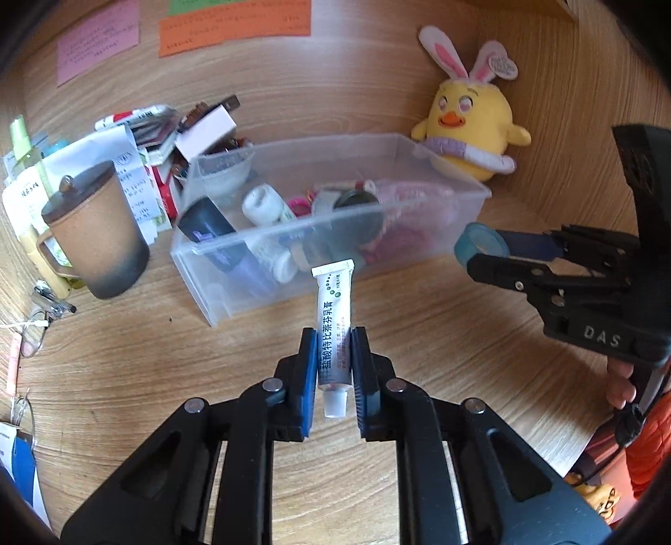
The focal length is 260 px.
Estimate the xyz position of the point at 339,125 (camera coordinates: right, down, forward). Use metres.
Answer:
(0.007, -0.232, 0.365)

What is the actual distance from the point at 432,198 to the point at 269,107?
0.911ft

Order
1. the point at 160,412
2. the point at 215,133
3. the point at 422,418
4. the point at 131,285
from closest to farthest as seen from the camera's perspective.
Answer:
the point at 422,418, the point at 160,412, the point at 131,285, the point at 215,133

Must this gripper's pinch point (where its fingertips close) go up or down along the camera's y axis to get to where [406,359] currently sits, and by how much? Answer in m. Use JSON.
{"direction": "down", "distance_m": 0.027}

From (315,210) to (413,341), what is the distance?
127mm

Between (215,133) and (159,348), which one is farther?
(215,133)

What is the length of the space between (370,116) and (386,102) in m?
0.04

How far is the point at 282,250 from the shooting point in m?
0.16

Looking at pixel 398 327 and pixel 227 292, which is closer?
pixel 227 292

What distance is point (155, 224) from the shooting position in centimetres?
25.2

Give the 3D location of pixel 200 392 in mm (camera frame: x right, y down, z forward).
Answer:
(-91, 82, 142)

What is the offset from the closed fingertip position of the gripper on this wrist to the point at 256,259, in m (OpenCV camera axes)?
(-0.049, -0.042, 0.025)

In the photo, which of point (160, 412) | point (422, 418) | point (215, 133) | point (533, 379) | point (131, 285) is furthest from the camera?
point (215, 133)

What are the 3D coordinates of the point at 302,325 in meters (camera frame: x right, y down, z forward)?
(-0.024, 0.040, 0.185)

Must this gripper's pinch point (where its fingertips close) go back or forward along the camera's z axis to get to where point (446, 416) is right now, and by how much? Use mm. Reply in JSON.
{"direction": "back", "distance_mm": 64}

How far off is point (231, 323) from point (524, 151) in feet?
1.58

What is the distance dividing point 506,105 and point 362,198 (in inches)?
12.67

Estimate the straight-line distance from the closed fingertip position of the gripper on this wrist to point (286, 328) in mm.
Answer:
64

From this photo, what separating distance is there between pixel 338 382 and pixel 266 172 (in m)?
0.25

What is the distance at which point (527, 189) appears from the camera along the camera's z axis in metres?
0.33

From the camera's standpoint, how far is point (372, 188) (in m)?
0.24

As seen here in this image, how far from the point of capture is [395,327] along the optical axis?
187 mm

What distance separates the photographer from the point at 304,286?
196 millimetres

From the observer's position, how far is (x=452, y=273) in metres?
0.23

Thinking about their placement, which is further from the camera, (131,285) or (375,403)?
(131,285)

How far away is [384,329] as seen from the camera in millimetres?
185

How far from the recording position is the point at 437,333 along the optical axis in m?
0.18
